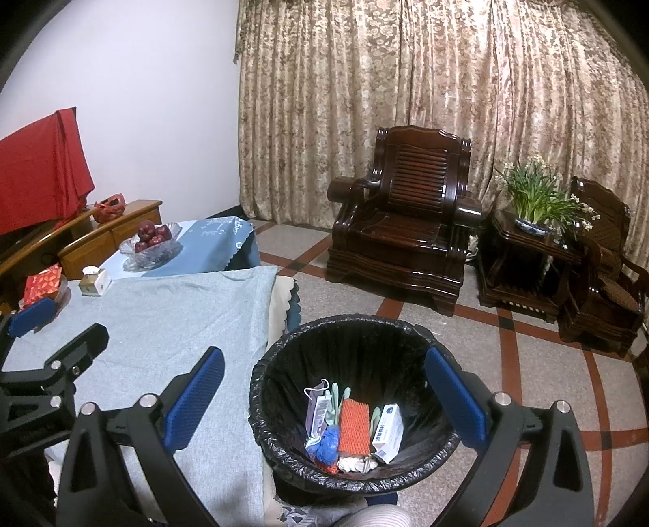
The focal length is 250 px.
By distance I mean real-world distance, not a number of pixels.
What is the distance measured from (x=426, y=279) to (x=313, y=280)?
71.2 cm

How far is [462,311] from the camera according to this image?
1.305 meters

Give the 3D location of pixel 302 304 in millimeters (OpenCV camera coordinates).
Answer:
(-128, 159, 1402)

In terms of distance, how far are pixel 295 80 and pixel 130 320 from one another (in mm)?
2344

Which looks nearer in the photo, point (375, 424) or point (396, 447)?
point (396, 447)

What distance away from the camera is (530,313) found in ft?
4.090

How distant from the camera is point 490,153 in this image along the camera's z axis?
4.470 ft

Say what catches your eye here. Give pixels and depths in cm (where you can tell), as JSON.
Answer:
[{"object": "black bag", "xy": [345, 324], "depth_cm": 48.2}, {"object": "face mask", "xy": [316, 410], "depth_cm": 48.6}, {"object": "white box", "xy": [387, 432], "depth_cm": 42.4}, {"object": "orange foam net", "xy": [355, 426]}]

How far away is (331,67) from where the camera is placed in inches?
63.80

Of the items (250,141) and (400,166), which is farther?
(250,141)

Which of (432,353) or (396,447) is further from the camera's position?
(396,447)

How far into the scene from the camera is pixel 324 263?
1805 mm

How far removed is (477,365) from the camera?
0.965 meters

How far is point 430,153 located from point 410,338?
1587 millimetres

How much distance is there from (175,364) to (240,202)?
2619 millimetres

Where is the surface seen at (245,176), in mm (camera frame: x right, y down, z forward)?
(-897, -1116, 2530)

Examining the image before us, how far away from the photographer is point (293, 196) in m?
2.385

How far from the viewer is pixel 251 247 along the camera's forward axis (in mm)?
1261
